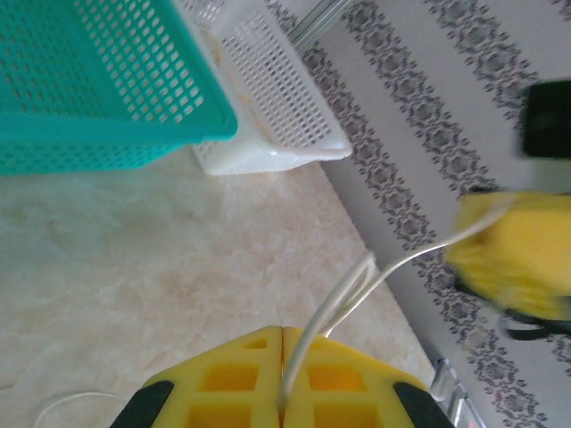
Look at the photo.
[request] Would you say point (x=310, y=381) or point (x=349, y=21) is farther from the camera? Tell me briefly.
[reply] Point (x=349, y=21) is the farther one.
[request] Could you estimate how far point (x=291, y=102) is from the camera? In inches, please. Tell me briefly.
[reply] I'd say 22.4 inches.
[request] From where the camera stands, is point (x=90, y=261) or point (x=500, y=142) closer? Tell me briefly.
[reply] That would be point (x=90, y=261).
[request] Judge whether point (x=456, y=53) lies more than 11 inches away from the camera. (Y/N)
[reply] Y
